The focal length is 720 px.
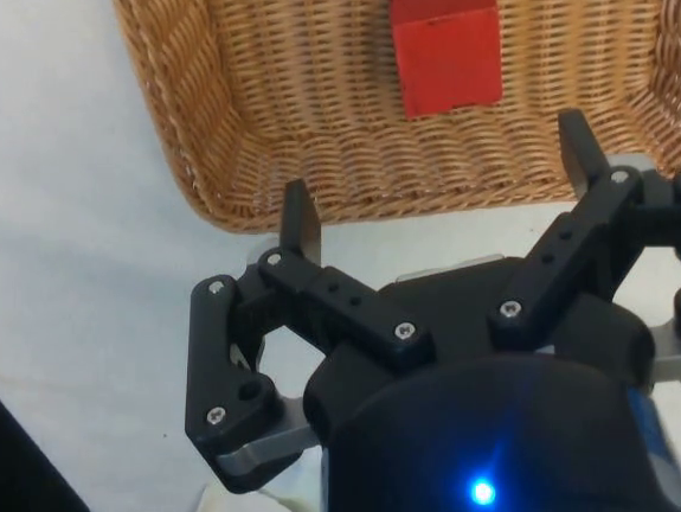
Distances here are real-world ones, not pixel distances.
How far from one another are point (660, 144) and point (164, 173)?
301 mm

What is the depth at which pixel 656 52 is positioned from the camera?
1.306 ft

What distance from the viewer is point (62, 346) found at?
587mm

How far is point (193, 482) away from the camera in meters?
0.72

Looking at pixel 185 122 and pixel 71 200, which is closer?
pixel 185 122

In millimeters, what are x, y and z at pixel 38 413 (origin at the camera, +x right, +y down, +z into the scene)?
(-269, 140, 647)

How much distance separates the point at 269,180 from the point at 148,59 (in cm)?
10.5

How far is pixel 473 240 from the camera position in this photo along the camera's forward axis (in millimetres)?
507

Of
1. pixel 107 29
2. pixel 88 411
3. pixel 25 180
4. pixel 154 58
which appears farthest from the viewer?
pixel 88 411

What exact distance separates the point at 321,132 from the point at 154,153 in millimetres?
110

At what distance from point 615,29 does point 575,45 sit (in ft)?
0.07

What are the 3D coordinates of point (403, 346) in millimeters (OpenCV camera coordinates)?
(12, 17, 135)

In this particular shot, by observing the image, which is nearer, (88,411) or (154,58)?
(154,58)

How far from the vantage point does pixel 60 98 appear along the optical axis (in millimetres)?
436

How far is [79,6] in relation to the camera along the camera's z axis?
398mm

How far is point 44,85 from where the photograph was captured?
16.94 inches

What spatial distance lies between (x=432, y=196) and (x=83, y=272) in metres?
0.27

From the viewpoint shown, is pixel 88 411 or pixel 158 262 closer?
pixel 158 262

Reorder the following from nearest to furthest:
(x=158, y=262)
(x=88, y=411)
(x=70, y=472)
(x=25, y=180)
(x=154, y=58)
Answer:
1. (x=154, y=58)
2. (x=25, y=180)
3. (x=158, y=262)
4. (x=88, y=411)
5. (x=70, y=472)

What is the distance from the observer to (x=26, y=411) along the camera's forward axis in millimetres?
646

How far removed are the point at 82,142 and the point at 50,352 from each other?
215 mm

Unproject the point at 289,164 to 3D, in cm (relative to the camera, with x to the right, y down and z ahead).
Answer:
(-3.1, -5.5, 43.3)

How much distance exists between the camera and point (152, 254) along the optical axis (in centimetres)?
51.9
